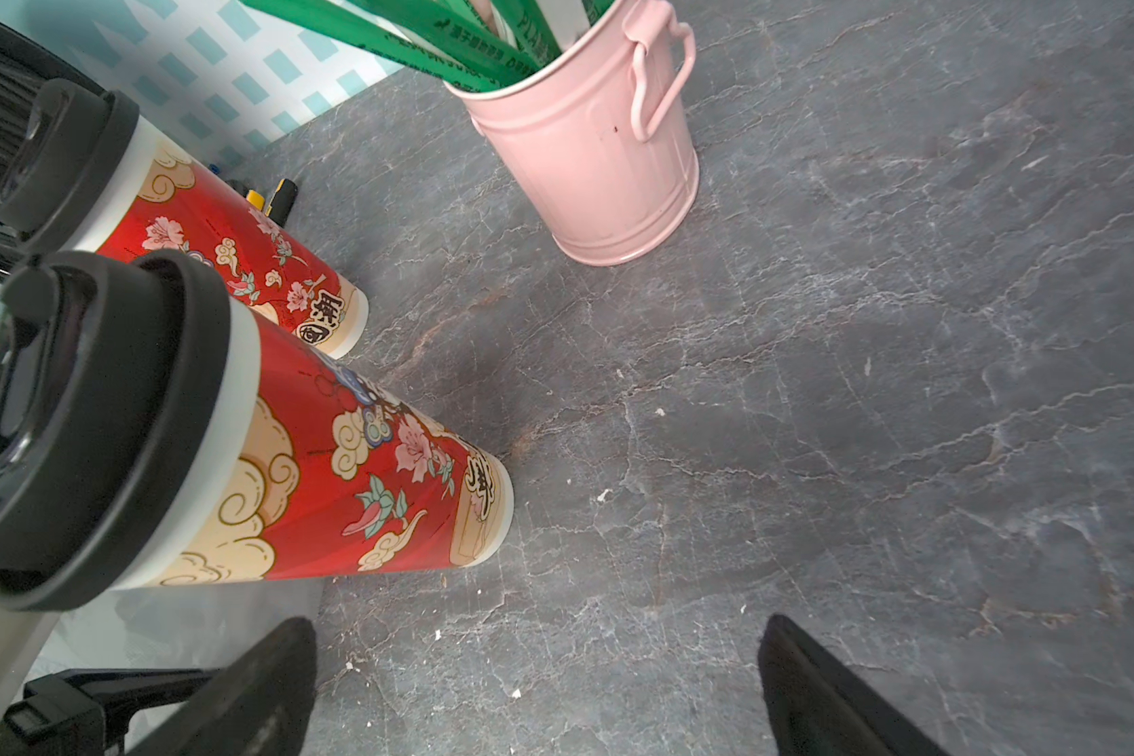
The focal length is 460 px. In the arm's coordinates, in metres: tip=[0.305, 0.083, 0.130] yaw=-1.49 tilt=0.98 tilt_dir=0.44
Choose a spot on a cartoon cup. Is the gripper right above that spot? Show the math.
Cartoon cup: pixel (189, 453)
Spot straight below the gripper: (670, 638)
Offset right in the image ≈ -0.064 m
Offset up in the image ≈ 0.036 m
Image right, in the arm's axes = (cos(yaw), sin(yaw)) = (cos(-1.49), sin(-1.49)) = (0.081, -0.997)
Image up, in the arm's axes = (-sin(yaw), cos(yaw)) = (0.997, 0.081)
Move = offset right · image right + offset up · image up = -0.064 · (0.081, -0.997) + 0.036 · (0.997, 0.081) = (0.031, 0.067) m
New position = tip + move = (0.305, 0.083) + (0.031, 0.067) = (0.336, 0.150) m
Length of the move = √(0.031² + 0.067²) = 0.074 m
Lined up (within 0.02 m)? 0.074 ≥ 0.02, so no
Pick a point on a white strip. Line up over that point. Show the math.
White strip: pixel (233, 408)
Spot straight below the gripper: (670, 638)
Offset right in the image ≈ -0.064 m
Offset up in the image ≈ 0.048 m
Image right, in the arm's axes = (cos(yaw), sin(yaw)) = (cos(-1.49), sin(-1.49)) = (0.081, -0.997)
Image up, in the arm's axes = (-sin(yaw), cos(yaw)) = (0.997, 0.081)
Move = offset right · image right + offset up · image up = -0.064 · (0.081, -0.997) + 0.048 · (0.997, 0.081) = (0.043, 0.068) m
New position = tip + move = (0.305, 0.083) + (0.043, 0.068) = (0.348, 0.151) m
Length of the move = √(0.043² + 0.068²) = 0.080 m
Already lined up (within 0.02 m)? 0.080 ≥ 0.02, so no
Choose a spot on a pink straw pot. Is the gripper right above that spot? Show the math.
Pink straw pot: pixel (586, 131)
Spot straight below the gripper: (670, 638)
Offset right in the image ≈ 0.005 m, ignoring height (the point only appears left of the landing spot because of the viewpoint)
Offset up in the image ≈ 0.177 m
Image right, in the arm's axes = (cos(yaw), sin(yaw)) = (cos(-1.49), sin(-1.49)) = (0.081, -0.997)
Image up, in the arm's axes = (-sin(yaw), cos(yaw)) = (0.997, 0.081)
Move = offset right · image right + offset up · image up = 0.005 · (0.081, -0.997) + 0.177 · (0.997, 0.081) = (0.177, 0.009) m
New position = tip + move = (0.305, 0.083) + (0.177, 0.009) = (0.482, 0.092) m
Length of the move = √(0.177² + 0.009²) = 0.177 m
Lined up (within 0.02 m)? 0.177 ≥ 0.02, so no
